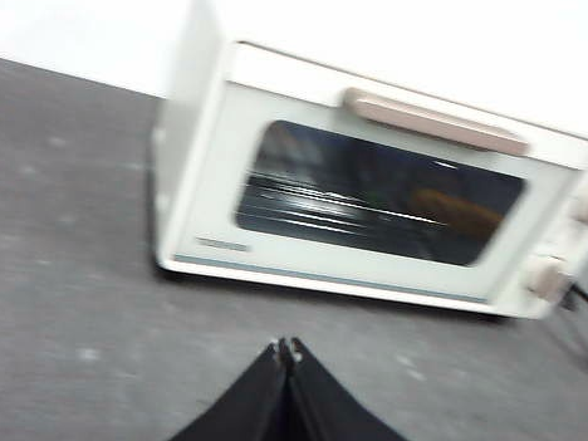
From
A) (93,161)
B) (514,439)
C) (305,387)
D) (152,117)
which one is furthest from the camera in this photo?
(152,117)

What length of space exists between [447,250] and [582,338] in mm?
232

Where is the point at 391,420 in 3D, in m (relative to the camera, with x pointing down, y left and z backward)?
(0.141, -0.069, -0.400)

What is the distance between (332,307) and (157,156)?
0.21m

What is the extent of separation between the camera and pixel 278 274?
1.453ft

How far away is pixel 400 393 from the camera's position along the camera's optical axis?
1.398 ft

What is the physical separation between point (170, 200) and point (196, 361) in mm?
117

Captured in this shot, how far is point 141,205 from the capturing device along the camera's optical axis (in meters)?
0.53

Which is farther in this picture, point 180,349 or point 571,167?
point 571,167

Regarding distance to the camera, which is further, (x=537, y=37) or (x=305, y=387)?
(x=537, y=37)

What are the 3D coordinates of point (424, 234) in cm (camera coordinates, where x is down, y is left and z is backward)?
(1.1, -10.4, -45.8)

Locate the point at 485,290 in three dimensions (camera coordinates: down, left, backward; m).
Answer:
(0.062, -0.169, -0.506)

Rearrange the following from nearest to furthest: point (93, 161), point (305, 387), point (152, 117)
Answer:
point (305, 387)
point (93, 161)
point (152, 117)

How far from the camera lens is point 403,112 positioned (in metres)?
0.35

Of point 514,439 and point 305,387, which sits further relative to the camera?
point 514,439

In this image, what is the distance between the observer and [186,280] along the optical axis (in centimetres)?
45.3

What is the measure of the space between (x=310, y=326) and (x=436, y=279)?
11.6 cm

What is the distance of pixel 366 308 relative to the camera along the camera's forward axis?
50.6 centimetres

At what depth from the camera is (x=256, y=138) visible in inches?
14.76

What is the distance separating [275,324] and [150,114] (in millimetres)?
370

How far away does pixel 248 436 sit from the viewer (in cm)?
8.5

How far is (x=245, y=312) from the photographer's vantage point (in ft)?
1.46

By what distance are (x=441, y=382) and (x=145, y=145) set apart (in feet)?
1.29
